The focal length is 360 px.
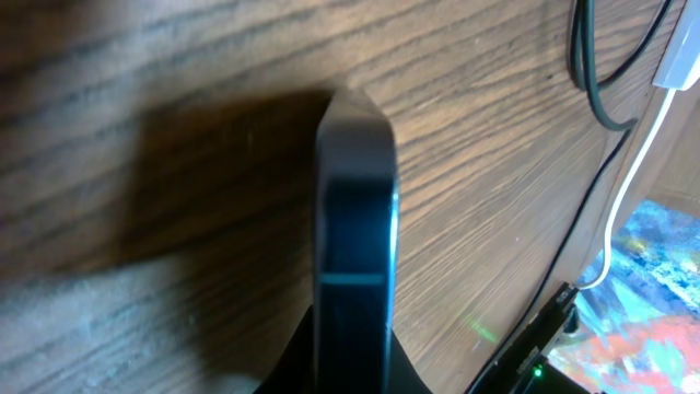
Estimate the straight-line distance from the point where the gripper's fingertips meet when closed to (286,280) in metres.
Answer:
0.03

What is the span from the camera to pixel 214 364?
0.11m

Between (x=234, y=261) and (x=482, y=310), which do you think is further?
(x=482, y=310)

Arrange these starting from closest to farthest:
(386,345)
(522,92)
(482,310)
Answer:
(386,345)
(522,92)
(482,310)

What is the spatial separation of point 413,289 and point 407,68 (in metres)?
0.12

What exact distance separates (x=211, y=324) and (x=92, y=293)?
0.114 feet

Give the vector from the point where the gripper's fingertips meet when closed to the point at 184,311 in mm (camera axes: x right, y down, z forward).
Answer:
(-44, -3, 1)

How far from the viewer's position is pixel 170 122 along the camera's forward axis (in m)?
0.07

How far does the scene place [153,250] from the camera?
0.273ft

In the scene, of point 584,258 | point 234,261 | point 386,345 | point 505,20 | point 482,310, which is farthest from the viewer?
point 584,258

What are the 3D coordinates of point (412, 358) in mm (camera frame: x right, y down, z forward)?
(40, 103, 226)

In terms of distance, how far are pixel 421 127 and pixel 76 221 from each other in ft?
0.34

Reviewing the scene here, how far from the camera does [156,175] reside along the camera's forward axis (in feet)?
0.25

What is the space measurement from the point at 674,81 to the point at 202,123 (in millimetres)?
415

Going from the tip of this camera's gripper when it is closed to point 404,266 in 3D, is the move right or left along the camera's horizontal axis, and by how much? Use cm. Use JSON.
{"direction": "right", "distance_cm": 2.6}

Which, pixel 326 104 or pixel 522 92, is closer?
pixel 326 104

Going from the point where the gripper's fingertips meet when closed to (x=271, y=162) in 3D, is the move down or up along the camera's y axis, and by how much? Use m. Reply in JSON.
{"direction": "up", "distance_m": 0.043}

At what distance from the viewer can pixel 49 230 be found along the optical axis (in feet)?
0.22

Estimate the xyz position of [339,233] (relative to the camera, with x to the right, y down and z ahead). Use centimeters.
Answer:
(-0.2, 0.5, 4.9)

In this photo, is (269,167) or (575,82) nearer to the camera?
(269,167)

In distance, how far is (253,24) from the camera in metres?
0.08

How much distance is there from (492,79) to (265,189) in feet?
0.36

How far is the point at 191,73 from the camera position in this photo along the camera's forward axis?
73mm

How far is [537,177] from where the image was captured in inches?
9.32

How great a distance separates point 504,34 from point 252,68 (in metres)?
0.11

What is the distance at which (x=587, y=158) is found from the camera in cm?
30.0

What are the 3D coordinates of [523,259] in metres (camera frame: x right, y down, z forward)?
(0.148, 0.054, 0.303)
